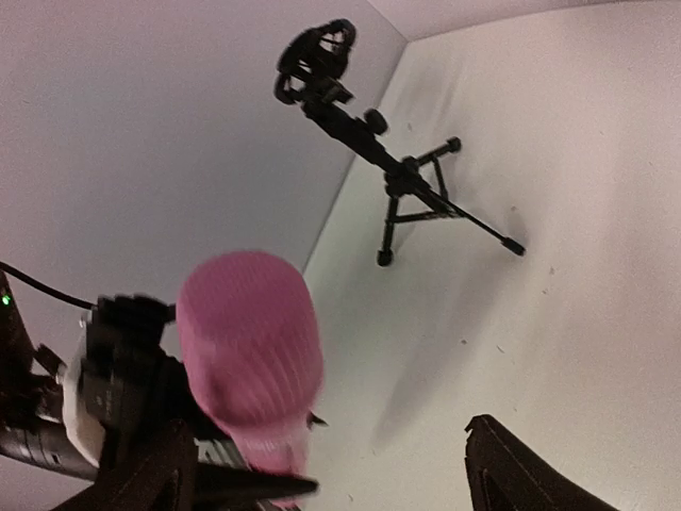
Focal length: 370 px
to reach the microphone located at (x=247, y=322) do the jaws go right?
No
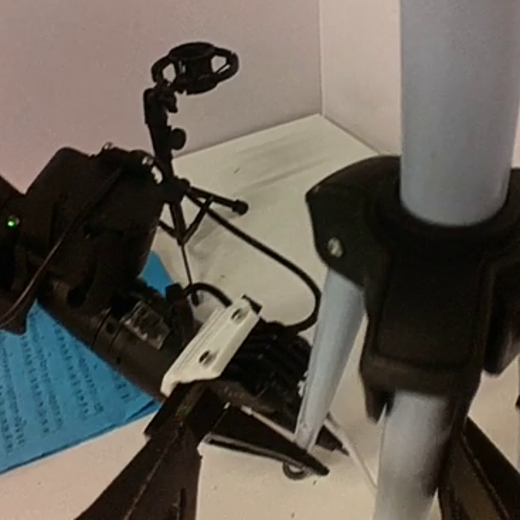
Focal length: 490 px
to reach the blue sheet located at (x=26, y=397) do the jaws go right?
No
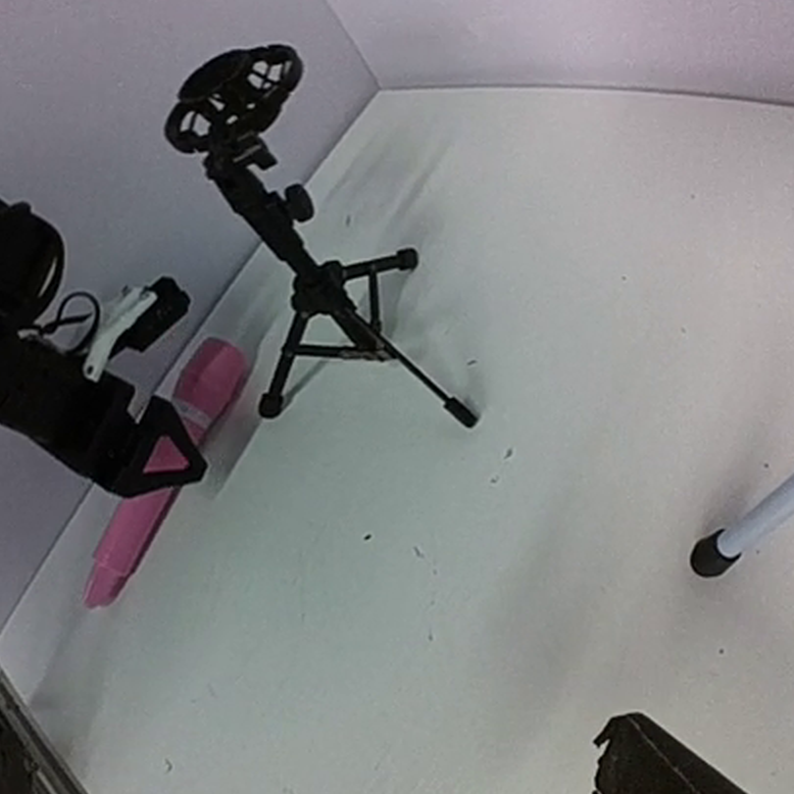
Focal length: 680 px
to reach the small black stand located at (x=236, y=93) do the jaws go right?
No
